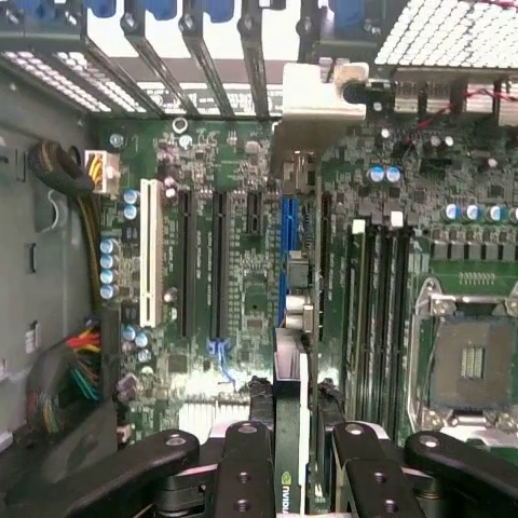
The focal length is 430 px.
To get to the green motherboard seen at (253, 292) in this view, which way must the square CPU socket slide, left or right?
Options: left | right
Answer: left
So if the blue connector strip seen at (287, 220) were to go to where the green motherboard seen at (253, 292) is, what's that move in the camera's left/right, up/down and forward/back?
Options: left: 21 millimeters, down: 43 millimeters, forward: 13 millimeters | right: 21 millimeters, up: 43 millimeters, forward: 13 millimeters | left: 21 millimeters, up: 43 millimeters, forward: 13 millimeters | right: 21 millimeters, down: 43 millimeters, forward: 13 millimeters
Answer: left: 21 millimeters, down: 43 millimeters, forward: 13 millimeters
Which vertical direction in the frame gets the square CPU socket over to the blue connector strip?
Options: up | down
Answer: up
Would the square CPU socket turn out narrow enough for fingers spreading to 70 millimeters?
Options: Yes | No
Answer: Yes
